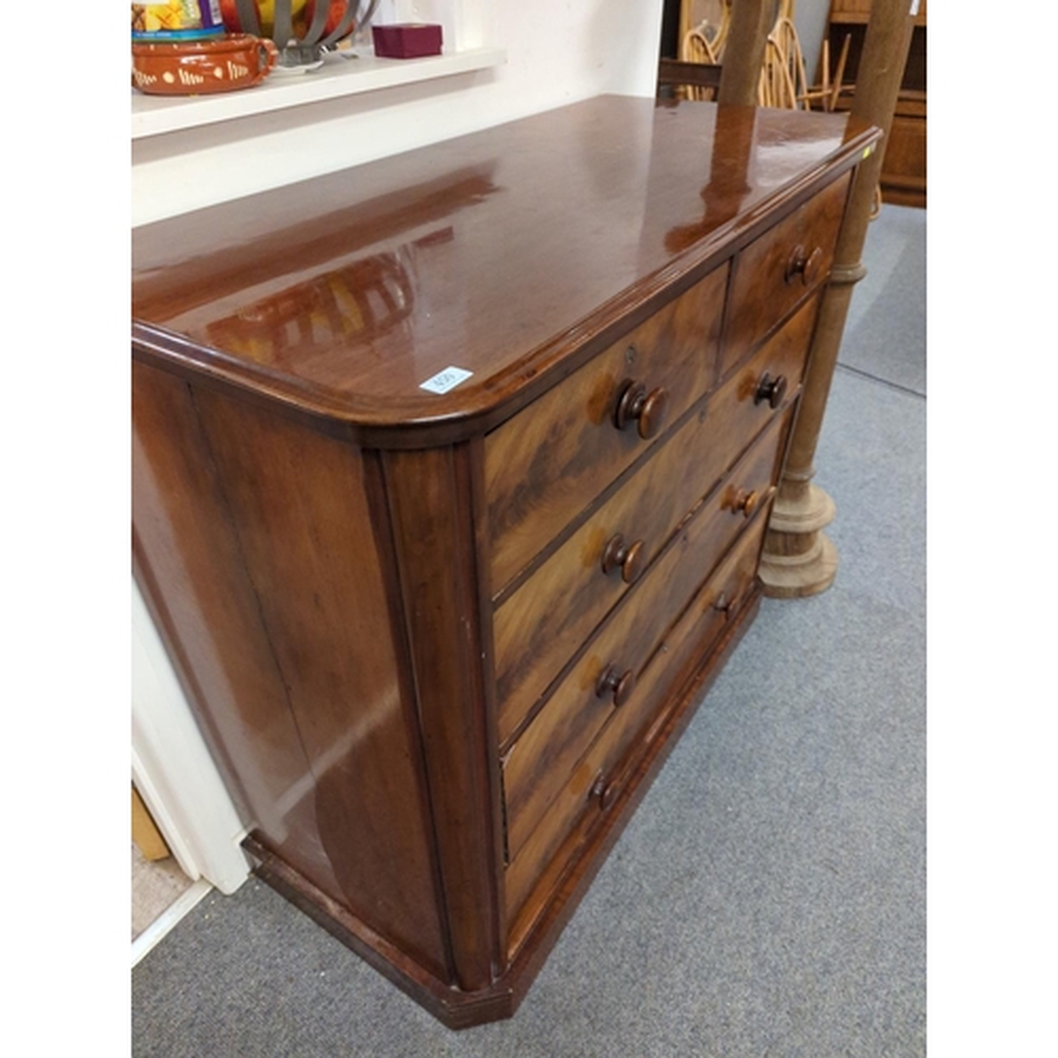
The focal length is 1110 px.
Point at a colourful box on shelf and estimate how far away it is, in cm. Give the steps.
Pixel: (407, 41)
Edges: (375, 41), (439, 39)
Size in pixels = sqrt((439 - 375)^2 + (41 - 39)^2) = 64 px
True size ≈ 9.5 cm
Depth = focal length * true size / size in pixels = 1110 * 9.5 / 64 = 164.8 cm
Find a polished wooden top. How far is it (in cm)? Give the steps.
Pixel: (468, 254)
Edges: (138, 350), (874, 140)
Size in pixels = sqrt((874 - 138)^2 + (350 - 140)^2) = 765 px
True size ≈ 92.5 cm
Depth = focal length * true size / size in pixels = 1110 * 92.5 / 765 = 134.2 cm
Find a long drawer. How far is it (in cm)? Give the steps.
Pixel: (631, 642)
Edges: (508, 853), (788, 409)
Size in pixels = sqrt((788 - 508)^2 + (853 - 409)^2) = 525 px
True size ≈ 78.8 cm
Depth = focal length * true size / size in pixels = 1110 * 78.8 / 525 = 166.6 cm
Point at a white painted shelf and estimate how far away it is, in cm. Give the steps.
Pixel: (301, 89)
Edges: (132, 119), (504, 51)
Size in pixels = sqrt((504 - 132)^2 + (119 - 51)^2) = 378 px
True size ≈ 51.1 cm
Depth = focal length * true size / size in pixels = 1110 * 51.1 / 378 = 150.1 cm
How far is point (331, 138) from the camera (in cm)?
163.4
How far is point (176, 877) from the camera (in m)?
1.923
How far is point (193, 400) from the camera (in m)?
1.199
